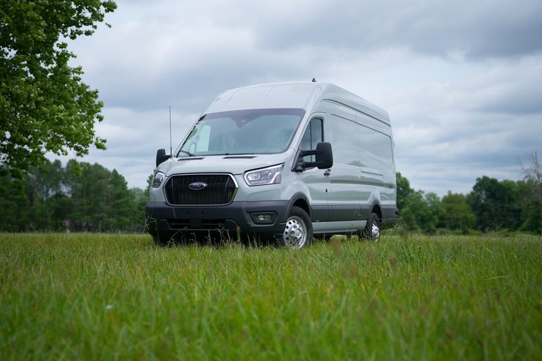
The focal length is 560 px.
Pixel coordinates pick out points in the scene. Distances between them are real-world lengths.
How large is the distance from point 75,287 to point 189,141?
607 cm

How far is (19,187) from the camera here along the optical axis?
64.9 feet

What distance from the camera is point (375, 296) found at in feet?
10.1

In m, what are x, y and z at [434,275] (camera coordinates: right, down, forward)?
(1.34, 0.78, 4.59)

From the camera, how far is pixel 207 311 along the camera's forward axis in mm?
3148

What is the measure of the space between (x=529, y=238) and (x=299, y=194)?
4.35 m

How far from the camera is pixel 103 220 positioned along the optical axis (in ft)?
257

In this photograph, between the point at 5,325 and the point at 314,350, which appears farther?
the point at 5,325

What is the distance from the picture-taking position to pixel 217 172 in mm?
8156

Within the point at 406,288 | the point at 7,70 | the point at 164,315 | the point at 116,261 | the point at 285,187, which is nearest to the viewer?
the point at 164,315

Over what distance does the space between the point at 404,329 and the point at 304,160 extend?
249 inches

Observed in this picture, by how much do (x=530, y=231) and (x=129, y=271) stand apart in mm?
8089

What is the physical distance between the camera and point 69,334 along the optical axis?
2.83 m

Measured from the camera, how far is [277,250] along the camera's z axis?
7.40 meters

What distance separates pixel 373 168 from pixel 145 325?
9.68m

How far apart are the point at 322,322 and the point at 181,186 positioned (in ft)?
19.1

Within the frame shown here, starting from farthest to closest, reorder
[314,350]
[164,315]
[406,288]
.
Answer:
1. [406,288]
2. [164,315]
3. [314,350]

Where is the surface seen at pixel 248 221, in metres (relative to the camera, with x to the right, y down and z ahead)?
(-0.32, 0.59, 8.04)

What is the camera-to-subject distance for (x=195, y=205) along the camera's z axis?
830 centimetres

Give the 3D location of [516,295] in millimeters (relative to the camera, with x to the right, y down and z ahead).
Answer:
(1652, 775, 3773)

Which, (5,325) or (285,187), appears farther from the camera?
(285,187)

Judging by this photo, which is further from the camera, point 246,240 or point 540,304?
point 246,240

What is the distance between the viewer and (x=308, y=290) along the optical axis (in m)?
3.78
